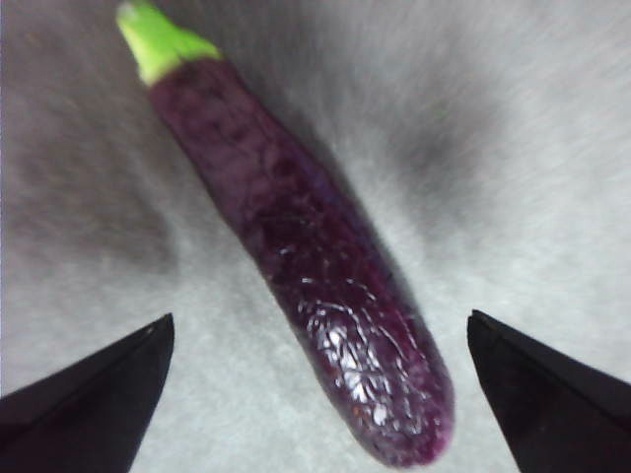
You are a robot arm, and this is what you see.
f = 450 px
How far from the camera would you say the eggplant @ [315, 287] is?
12.5 centimeters
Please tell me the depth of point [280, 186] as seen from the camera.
12.2 centimeters
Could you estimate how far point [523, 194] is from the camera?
16.1 centimeters
